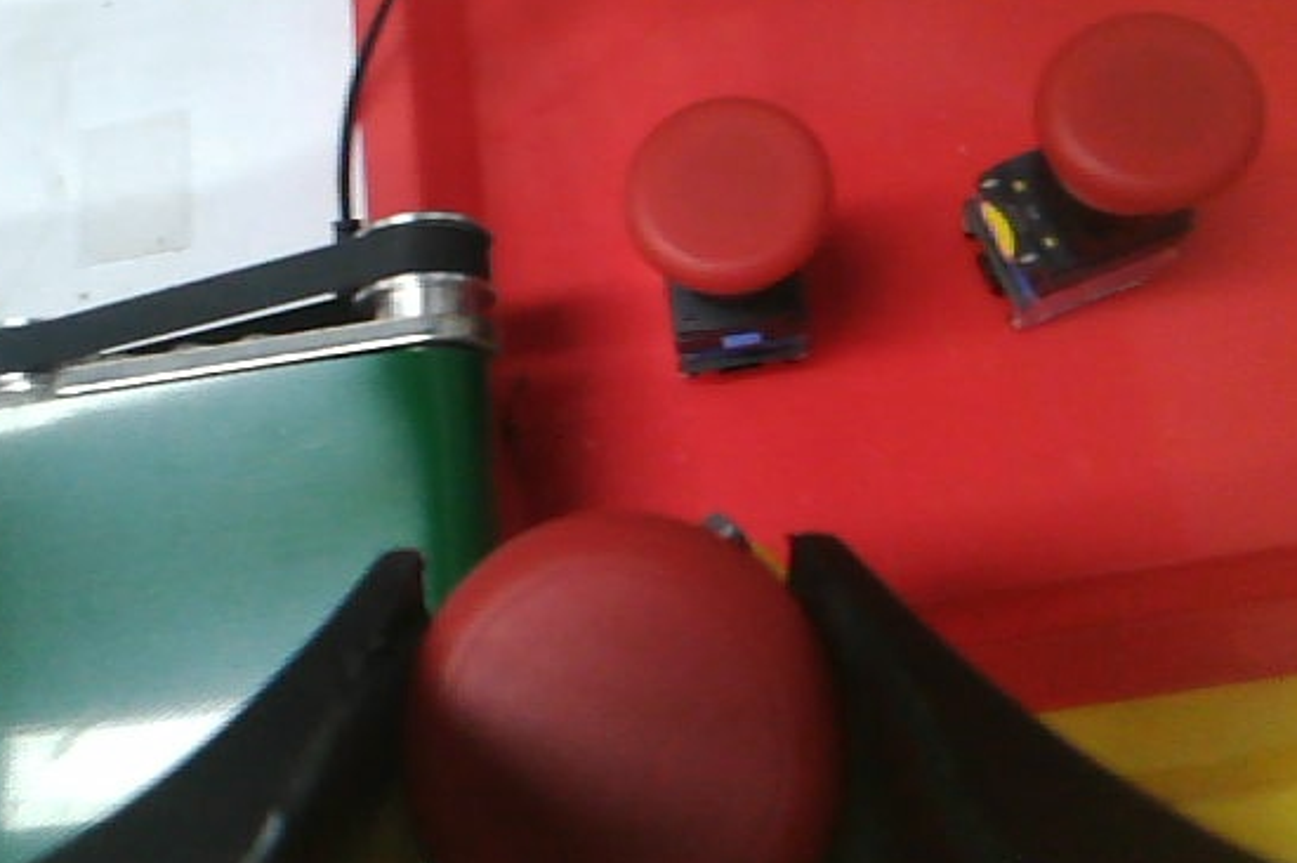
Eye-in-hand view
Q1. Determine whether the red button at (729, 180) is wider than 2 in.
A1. No.

